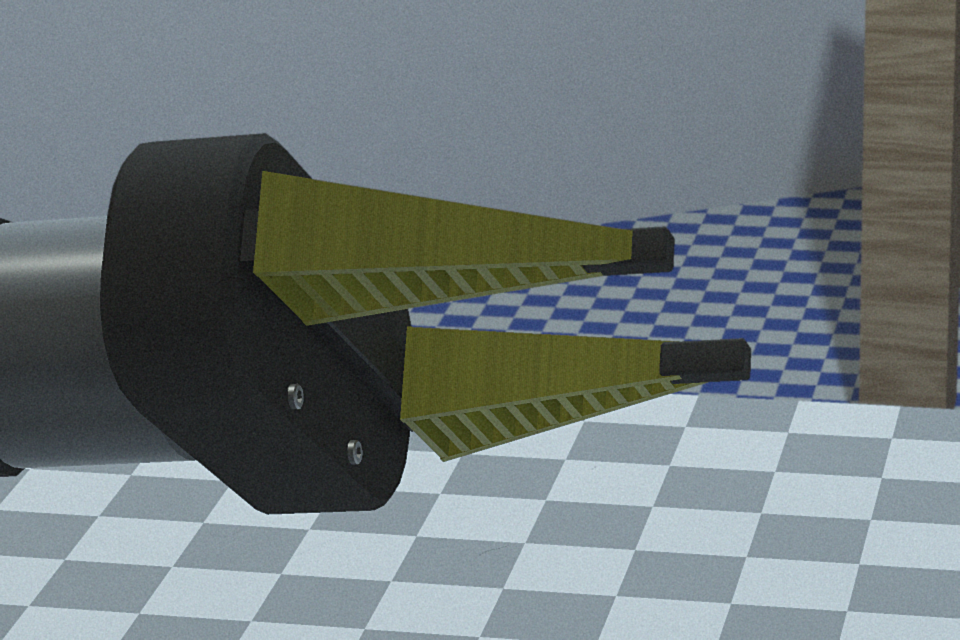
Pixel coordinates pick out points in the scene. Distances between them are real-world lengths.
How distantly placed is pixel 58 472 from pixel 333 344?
0.35 m

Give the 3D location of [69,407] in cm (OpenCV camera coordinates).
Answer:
(-8.2, 1.7, 69.9)

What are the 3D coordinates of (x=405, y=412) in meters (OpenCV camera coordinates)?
(-0.015, 0.019, 0.724)

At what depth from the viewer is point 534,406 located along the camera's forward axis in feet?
2.37

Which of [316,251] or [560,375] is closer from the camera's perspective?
[316,251]

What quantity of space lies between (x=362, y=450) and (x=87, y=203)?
2.85m

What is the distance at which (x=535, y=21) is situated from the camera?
3.65m

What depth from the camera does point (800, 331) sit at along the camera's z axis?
11.244 feet

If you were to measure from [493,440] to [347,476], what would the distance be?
42mm

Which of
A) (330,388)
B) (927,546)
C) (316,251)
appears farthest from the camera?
(927,546)

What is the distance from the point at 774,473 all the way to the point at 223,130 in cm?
258.1

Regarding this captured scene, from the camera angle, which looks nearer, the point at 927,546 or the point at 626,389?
the point at 626,389

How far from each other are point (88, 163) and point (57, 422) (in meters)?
2.85

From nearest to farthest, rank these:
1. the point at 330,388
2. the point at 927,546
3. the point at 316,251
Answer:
1. the point at 316,251
2. the point at 330,388
3. the point at 927,546

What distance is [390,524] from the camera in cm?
99.0

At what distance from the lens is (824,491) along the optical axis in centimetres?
100.6

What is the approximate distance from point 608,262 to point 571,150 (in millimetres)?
3066

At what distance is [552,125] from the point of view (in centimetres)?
369.7

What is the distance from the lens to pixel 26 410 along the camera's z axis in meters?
0.70

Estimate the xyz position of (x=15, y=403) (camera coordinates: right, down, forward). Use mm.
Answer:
(-93, 17, 702)

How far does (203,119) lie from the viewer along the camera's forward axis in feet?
11.66

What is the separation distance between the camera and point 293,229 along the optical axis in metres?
0.65

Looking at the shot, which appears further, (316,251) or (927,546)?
(927,546)
